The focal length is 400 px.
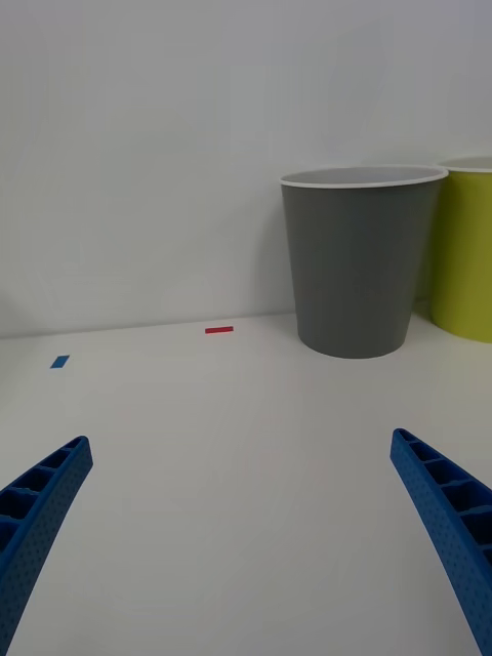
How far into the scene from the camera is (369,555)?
29.5cm

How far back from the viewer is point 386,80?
0.563 metres

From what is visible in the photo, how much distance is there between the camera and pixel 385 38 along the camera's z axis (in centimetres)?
54.3

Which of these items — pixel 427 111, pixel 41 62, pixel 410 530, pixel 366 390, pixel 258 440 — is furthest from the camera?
pixel 427 111

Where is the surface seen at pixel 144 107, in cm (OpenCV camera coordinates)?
(-13.9, -30.8, 55.2)

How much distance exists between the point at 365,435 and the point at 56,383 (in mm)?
402

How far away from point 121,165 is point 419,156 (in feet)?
1.460

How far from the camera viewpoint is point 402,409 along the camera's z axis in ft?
1.455

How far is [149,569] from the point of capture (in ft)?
0.980

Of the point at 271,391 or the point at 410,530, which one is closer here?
the point at 410,530

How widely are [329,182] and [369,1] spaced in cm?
22.9

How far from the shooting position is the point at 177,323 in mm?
690

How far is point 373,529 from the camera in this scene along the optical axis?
314 mm

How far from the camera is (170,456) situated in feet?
1.327

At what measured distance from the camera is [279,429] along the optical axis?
42.9cm

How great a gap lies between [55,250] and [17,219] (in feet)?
0.221

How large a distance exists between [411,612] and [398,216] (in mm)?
366

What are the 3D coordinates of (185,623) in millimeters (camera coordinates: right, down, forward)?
(-39, 193, 262)

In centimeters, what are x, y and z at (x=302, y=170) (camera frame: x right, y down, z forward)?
(8.8, -24.0, 60.3)

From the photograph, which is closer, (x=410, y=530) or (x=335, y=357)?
(x=410, y=530)

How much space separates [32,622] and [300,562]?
189mm

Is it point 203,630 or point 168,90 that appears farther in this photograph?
point 168,90

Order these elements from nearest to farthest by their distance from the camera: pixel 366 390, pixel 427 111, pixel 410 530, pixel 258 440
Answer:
pixel 410 530
pixel 258 440
pixel 366 390
pixel 427 111
